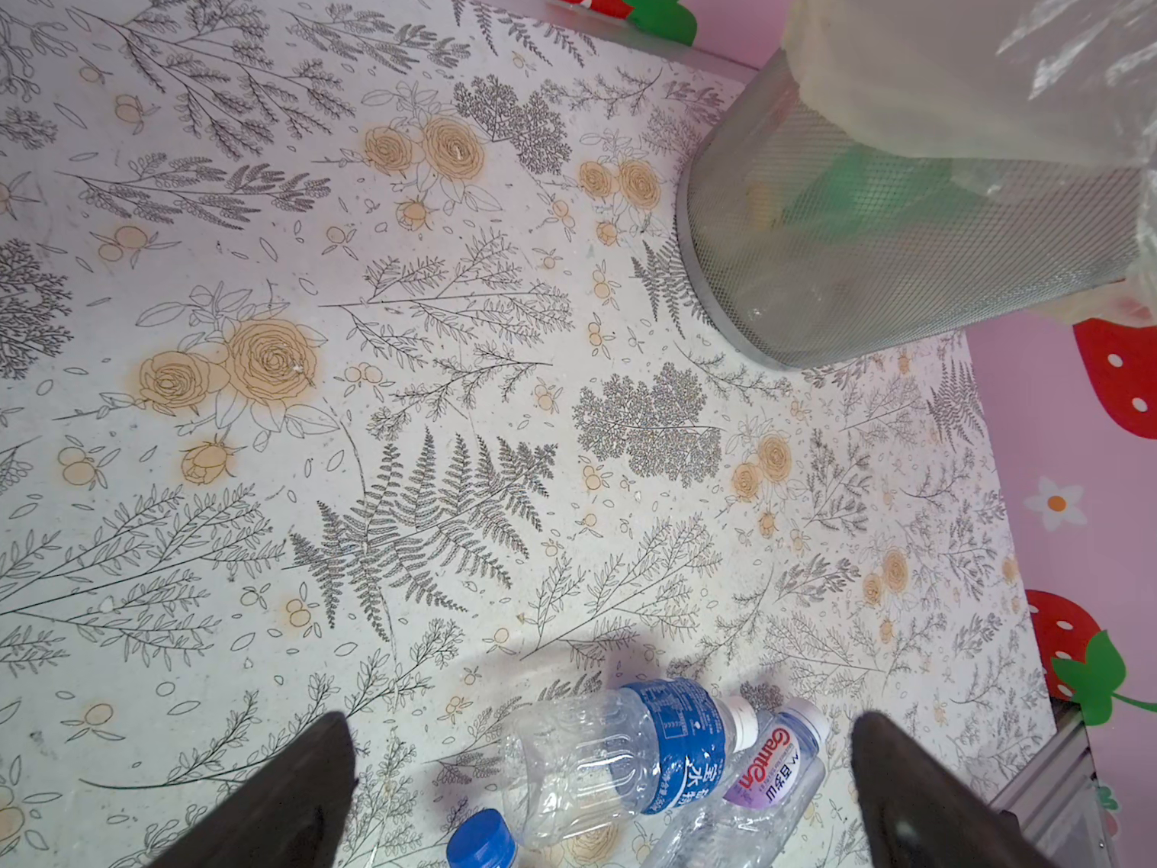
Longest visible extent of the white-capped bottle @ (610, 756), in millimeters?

158 mm

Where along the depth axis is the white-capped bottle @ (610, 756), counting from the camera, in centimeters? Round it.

27 cm

